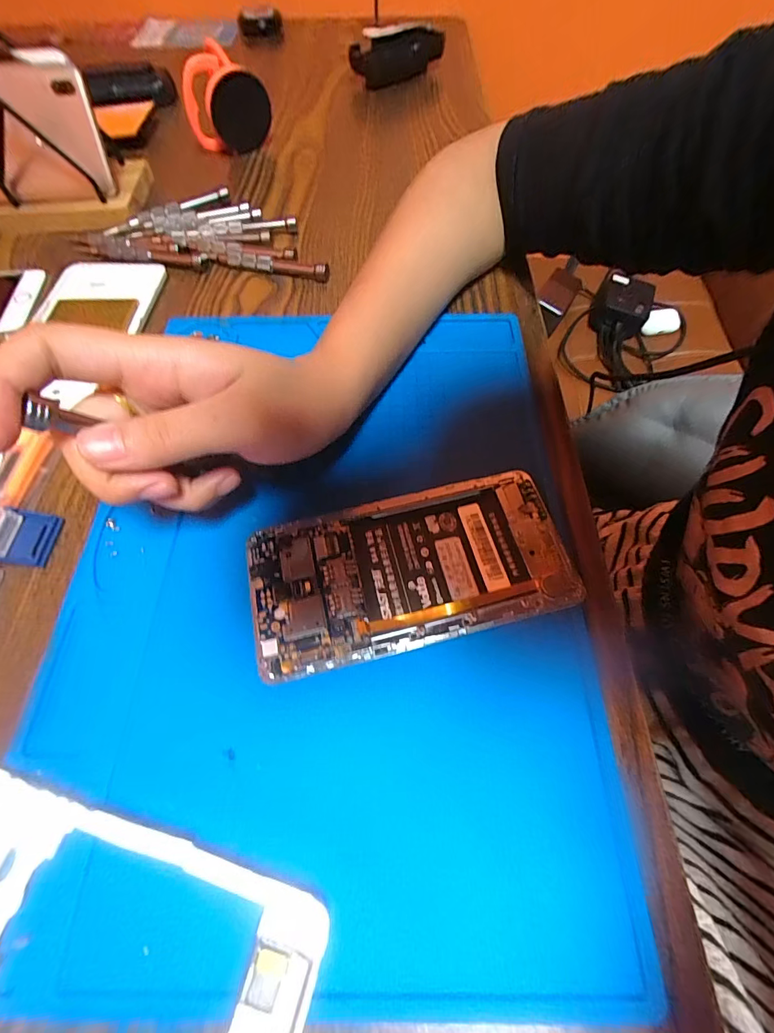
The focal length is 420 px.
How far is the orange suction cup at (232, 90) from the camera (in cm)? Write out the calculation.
Edges: (211, 39), (212, 153)
True span across the view ≈ 9.9 cm
Apparent span = √((212 − 211)² + (153 − 39)²) = 114 px
Depth = focal length × true span ÷ apparent span = 420 × 9.9 ÷ 114 = 36.5 cm
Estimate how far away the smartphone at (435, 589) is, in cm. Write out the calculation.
Edges: (252, 618), (563, 542)
True span across the view ≈ 14.6 cm
Apparent span = √((563 − 252)² + (618 − 542)²) = 320 px
Depth = focal length × true span ÷ apparent span = 420 × 14.6 ÷ 320 = 19.2 cm
